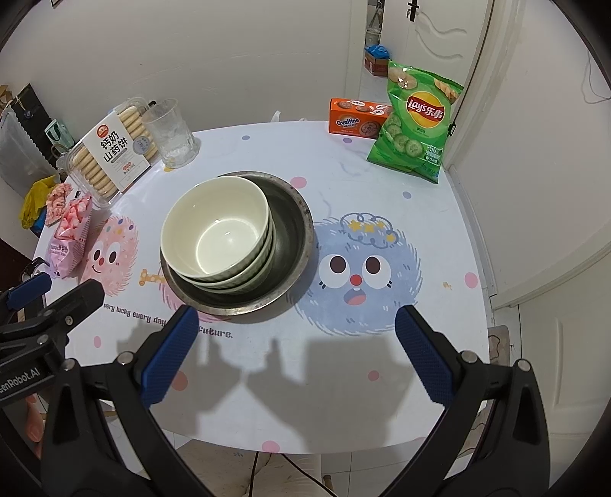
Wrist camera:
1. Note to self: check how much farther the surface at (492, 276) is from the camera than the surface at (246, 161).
50.5 centimeters.
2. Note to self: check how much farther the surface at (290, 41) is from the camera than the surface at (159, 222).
32.8 centimeters.
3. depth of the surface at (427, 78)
26.1 centimeters.
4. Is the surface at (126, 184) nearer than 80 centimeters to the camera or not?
Yes.
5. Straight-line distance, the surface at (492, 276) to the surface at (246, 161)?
126.4 centimeters.
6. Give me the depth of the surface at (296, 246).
28.1 centimeters.
